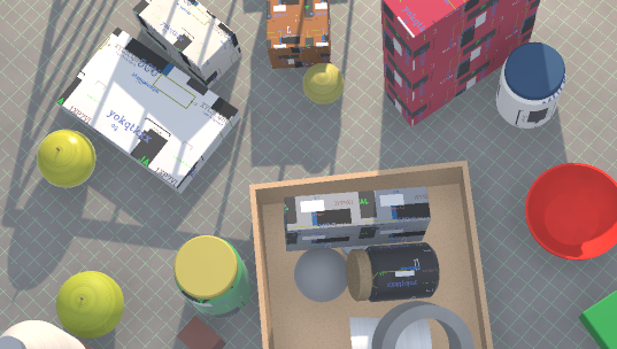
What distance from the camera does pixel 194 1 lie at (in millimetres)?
1493

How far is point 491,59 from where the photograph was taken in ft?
4.792

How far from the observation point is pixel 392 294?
136.0 centimetres

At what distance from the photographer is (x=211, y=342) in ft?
4.571

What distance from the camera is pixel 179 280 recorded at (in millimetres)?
1337

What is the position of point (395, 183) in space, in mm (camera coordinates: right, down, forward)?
(106, 11, 1443)

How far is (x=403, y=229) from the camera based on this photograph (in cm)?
136.7

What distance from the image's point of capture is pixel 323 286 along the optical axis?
1385 mm

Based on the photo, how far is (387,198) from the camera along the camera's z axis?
1.349 meters

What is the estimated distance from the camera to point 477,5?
1.263 meters
